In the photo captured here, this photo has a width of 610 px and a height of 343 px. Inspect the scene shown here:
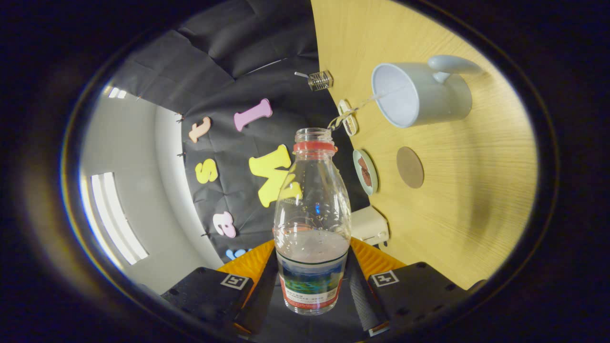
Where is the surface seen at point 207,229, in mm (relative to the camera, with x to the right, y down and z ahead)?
(-931, 548, 1125)

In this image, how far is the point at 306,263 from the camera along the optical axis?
0.090 meters

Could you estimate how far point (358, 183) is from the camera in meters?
0.793

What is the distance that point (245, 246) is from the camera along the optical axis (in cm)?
103.2

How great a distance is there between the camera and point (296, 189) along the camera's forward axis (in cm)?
10.2

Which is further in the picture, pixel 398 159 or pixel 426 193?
pixel 398 159

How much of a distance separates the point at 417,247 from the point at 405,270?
376 millimetres

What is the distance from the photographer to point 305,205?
0.098 metres

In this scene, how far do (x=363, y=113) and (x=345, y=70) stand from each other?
0.571ft

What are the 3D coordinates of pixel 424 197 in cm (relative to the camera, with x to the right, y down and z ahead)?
(23.5, 4.8, 25.1)

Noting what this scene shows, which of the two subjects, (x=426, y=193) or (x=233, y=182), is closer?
(x=426, y=193)

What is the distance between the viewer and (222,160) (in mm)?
1014

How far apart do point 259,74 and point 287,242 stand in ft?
4.157

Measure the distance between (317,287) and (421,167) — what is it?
279mm

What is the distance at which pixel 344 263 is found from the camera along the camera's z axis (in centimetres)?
10.2

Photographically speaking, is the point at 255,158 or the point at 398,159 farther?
the point at 255,158

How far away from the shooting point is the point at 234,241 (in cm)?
105.6

